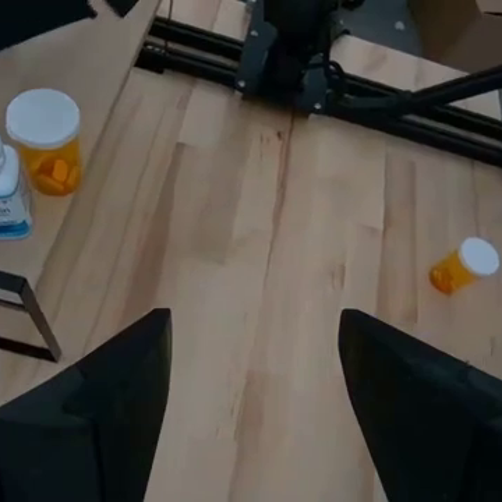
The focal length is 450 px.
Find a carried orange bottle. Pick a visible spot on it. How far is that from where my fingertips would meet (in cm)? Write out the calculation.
Where the fingertips would meet: pixel (263, 334), depth ≈ 11.0 cm
Carried orange bottle: pixel (43, 110), depth ≈ 28.9 cm
Forward = object depth - fingertip depth = 28.9 - 11.0 = 17.9 cm
Right of the fingertips ≈ -12.5 cm
Down from the fingertips ≈ -11.2 cm
Straight-line distance = sqrt(forward^2 + right^2 + down^2) = sqrt(17.9^2 + (-12.5)^2 + (-11.2)^2) = 24.5 cm
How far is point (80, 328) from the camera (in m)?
0.445
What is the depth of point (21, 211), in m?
0.292
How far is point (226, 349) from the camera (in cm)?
46.5
